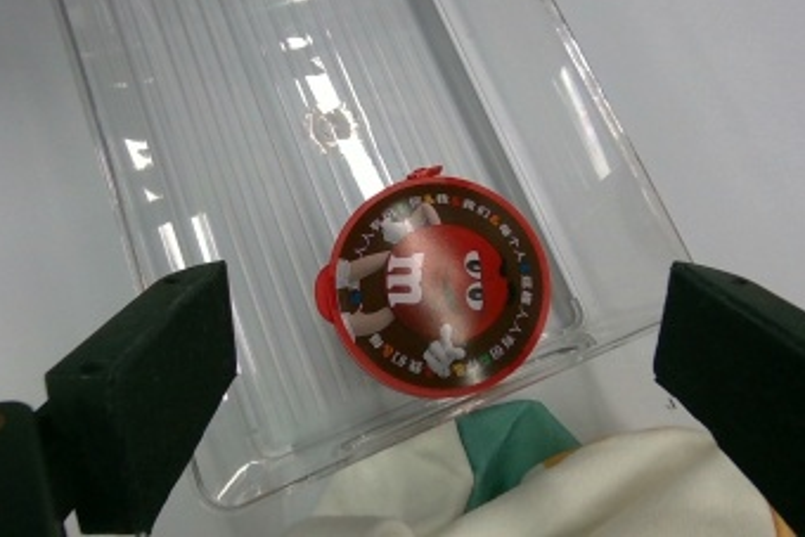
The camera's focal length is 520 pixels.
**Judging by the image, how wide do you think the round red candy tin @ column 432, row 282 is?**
About 6.3 centimetres.

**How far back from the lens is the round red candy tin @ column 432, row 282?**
About 14.3 centimetres.

